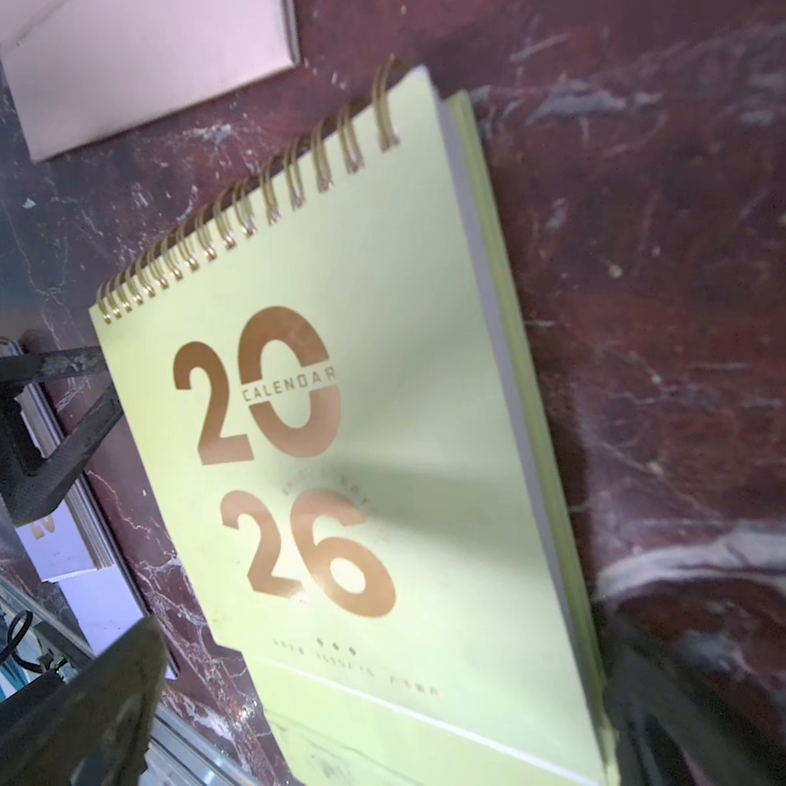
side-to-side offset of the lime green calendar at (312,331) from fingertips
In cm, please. 1.7 left
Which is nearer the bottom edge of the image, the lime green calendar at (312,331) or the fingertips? the fingertips
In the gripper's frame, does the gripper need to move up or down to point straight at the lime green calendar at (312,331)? up
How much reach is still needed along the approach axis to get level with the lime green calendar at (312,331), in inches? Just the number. 1.3
